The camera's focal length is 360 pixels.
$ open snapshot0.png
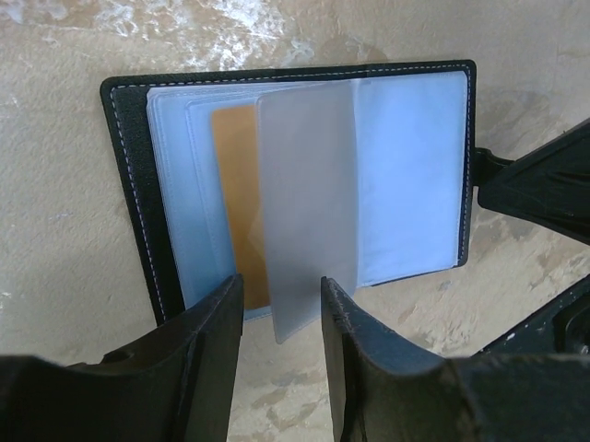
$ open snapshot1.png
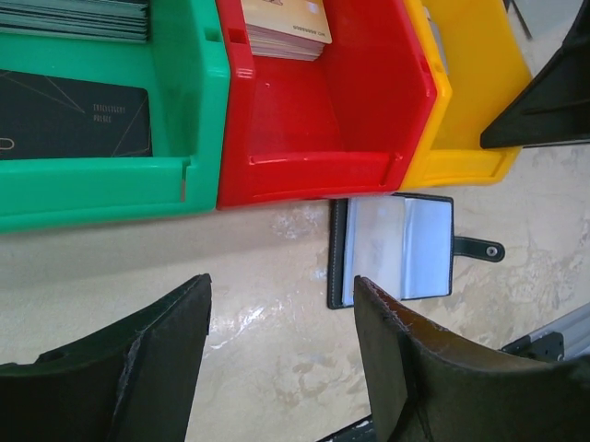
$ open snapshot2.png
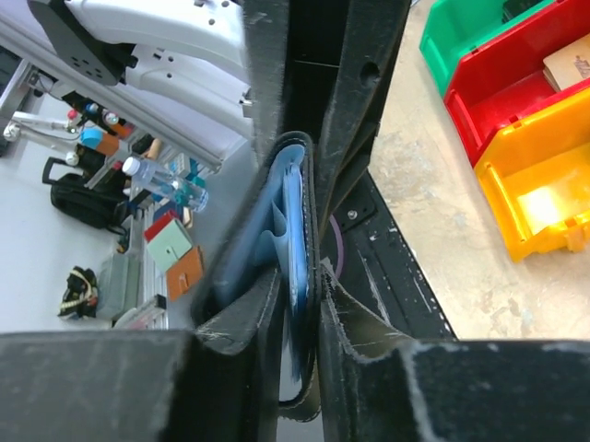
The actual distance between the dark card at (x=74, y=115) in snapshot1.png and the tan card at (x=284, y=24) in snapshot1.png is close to 13.5 centimeters.
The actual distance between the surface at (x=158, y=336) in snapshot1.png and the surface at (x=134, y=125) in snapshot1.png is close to 14.7 centimeters.
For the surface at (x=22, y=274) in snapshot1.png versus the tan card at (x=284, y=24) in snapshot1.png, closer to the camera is the surface at (x=22, y=274) in snapshot1.png.
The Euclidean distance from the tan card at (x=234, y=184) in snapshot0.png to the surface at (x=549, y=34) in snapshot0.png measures 19.0 centimeters.
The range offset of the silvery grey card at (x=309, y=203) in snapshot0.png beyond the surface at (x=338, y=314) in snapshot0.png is 5.1 centimeters.
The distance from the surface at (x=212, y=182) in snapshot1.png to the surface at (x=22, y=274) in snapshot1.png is 12.5 centimeters.
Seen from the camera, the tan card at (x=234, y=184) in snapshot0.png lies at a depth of 13.6 centimeters.
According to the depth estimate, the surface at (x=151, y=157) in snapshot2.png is 117.3 centimeters from the camera.
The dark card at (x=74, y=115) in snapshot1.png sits 18.6 centimeters from the camera.
